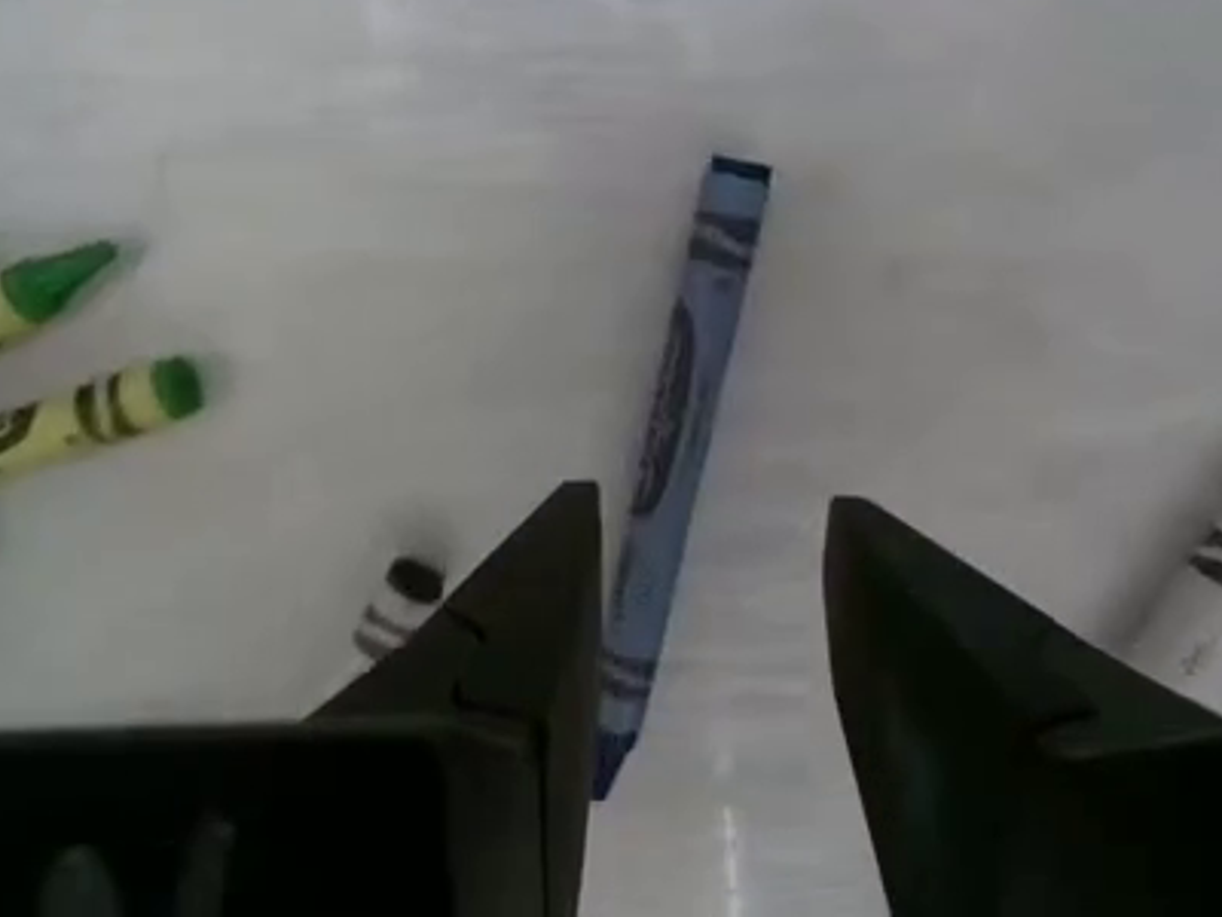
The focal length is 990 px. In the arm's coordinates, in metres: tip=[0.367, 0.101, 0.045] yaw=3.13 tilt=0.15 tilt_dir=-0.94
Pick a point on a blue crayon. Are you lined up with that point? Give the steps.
Blue crayon: at (670, 414)
Where the gripper would land: (717, 475)
Offset right in the image ≈ -0.006 m
Offset up in the image ≈ 0.009 m
Image right, in the arm's axes = (cos(yaw), sin(yaw)) = (cos(3.13), sin(3.13)) = (-1.000, 0.012)
Image up, in the arm's axes = (-sin(yaw), cos(yaw)) = (-0.012, -1.000)
Move = offset right × image right + offset up × image up = -0.006 × (-1.000, 0.012) + 0.009 × (-0.012, -1.000) = (0.006, -0.009) m
Goal = tip + move = (0.367, 0.101) + (0.006, -0.009) = (0.373, 0.092) m
Length of the move = √(0.006² + (-0.009)²) = 0.011 m
Lined up (within 0.02 m)? 0.011 < 0.02, so yes
